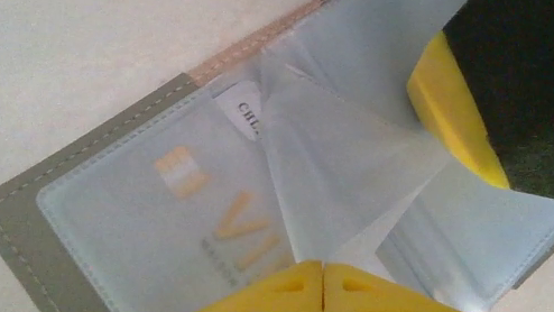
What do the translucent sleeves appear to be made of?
Thin, flexible plastic.

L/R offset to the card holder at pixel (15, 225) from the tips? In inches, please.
Left: 2.9 inches.

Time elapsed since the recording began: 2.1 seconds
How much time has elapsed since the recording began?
2.1 seconds.

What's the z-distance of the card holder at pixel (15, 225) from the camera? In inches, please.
4.1 inches.

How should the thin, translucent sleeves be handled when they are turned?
Gently, by the edge, without creasing them.

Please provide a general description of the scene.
An open card holder with translucent sleeves lies on a pale surface, and a bank card is visible through one of the sleeves. One sleeve is partly lifted and folded over. Yellow gripper tips appear at the bottom edge, and a black and yellow object is at the upper right.

